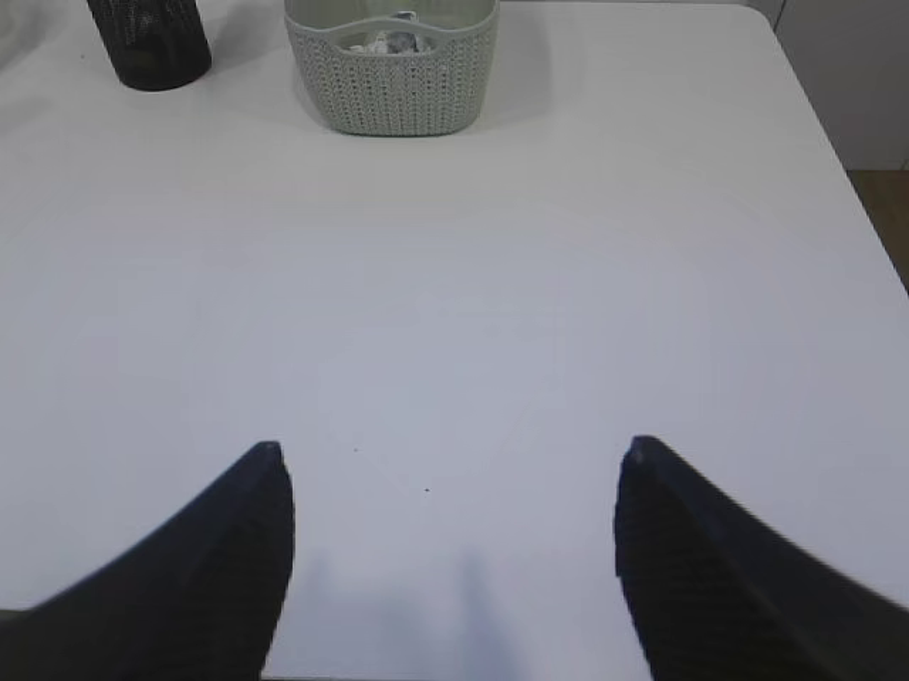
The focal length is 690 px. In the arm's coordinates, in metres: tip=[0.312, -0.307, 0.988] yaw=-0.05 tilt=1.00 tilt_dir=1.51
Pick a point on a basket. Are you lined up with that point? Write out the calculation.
Basket: at (423, 92)
Spot straight below the gripper: (441, 650)
Offset right in the picture ≈ -0.009 m
Offset up in the picture ≈ 0.362 m
Picture right, in the arm's axes = (cos(yaw), sin(yaw)) = (cos(-0.05), sin(-0.05)) = (0.999, -0.050)
Picture up, in the arm's axes = (-sin(yaw), cos(yaw)) = (0.050, 0.999)
Move = offset right * picture right + offset up * picture up = -0.009 * (0.999, -0.050) + 0.362 * (0.050, 0.999) = (0.009, 0.362) m
New position = tip + move = (0.312, -0.307) + (0.009, 0.362) = (0.321, 0.055) m
Length of the move = sqrt(0.009^2 + 0.362^2) = 0.362 m
Lined up (within 0.02 m)? 0.362 >= 0.02, so no
